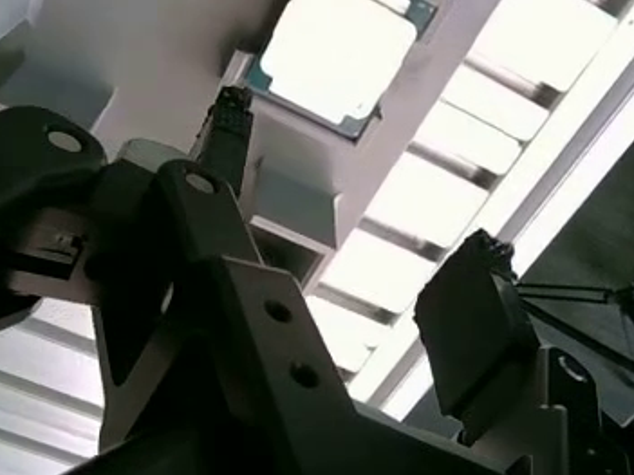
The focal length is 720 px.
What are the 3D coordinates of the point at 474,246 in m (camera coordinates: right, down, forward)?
(0.033, 0.002, 0.150)

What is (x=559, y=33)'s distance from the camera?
0.263 metres

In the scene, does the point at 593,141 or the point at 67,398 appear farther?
the point at 67,398

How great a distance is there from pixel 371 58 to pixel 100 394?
0.218 meters

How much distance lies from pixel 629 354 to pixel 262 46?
4.341 ft

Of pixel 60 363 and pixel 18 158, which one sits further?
pixel 60 363

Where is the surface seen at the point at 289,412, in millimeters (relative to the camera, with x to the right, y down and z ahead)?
(-3, 18, 74)

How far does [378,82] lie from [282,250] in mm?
83

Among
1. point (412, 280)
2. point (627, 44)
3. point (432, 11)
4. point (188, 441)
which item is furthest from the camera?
point (412, 280)

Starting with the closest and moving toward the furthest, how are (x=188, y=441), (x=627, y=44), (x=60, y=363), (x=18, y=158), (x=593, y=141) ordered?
(x=188, y=441) → (x=18, y=158) → (x=627, y=44) → (x=593, y=141) → (x=60, y=363)

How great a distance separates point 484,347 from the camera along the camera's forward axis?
0.131 meters

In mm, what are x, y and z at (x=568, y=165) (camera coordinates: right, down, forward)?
(101, -29, 292)

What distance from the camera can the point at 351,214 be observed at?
0.295 m

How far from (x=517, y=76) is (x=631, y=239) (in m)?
1.163

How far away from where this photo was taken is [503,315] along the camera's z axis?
0.132 m

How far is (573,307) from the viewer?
1.325 m

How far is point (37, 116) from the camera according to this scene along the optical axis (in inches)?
4.28

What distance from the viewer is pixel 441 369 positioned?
13.8 centimetres

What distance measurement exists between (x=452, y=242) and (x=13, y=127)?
0.759ft

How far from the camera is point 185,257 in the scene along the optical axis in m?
0.096

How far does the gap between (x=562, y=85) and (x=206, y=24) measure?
13.4 cm

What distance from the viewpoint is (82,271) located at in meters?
0.104

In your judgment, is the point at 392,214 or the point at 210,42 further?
the point at 392,214
